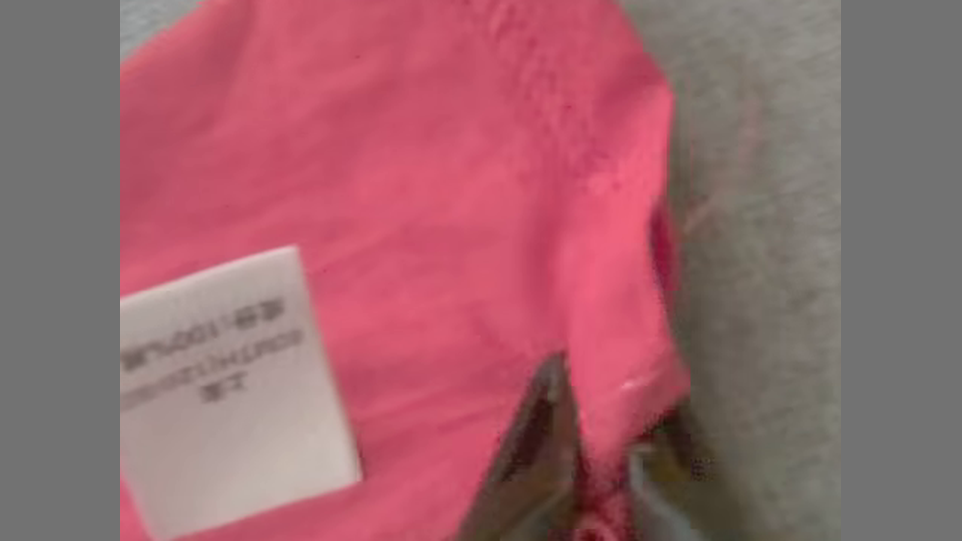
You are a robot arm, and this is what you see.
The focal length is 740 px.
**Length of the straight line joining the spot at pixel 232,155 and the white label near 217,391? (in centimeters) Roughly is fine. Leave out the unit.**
4

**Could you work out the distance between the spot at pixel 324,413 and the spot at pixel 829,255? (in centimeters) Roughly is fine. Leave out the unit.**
7

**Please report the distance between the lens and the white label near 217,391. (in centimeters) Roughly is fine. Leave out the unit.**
10

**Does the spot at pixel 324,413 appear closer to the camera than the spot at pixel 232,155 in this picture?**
yes

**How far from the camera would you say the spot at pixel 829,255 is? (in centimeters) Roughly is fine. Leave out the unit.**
10

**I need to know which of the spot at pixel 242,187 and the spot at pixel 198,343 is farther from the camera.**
spot at pixel 242,187

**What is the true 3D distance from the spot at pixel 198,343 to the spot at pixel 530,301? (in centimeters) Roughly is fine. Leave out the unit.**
4

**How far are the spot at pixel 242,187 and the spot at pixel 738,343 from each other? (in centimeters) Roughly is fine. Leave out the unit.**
8

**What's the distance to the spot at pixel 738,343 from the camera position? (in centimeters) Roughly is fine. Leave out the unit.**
10

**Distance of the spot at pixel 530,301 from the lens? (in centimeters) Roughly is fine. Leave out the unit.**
10

